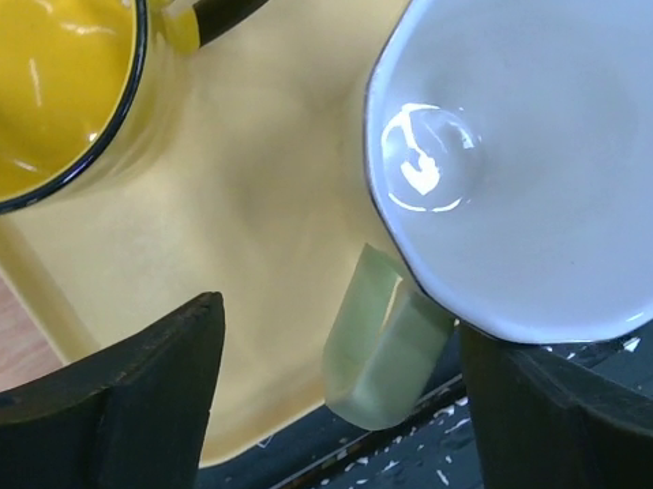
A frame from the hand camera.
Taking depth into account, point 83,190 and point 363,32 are 122 mm apart.
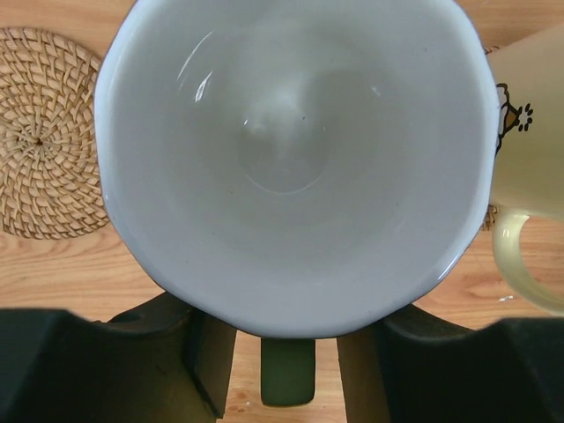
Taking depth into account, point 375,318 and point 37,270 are 202 mm apart.
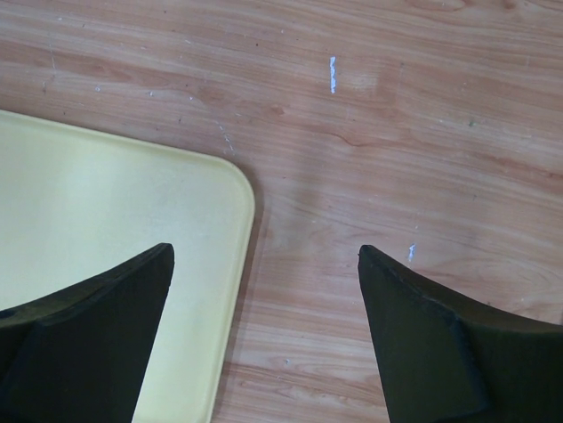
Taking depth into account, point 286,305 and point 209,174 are 113 mm apart.
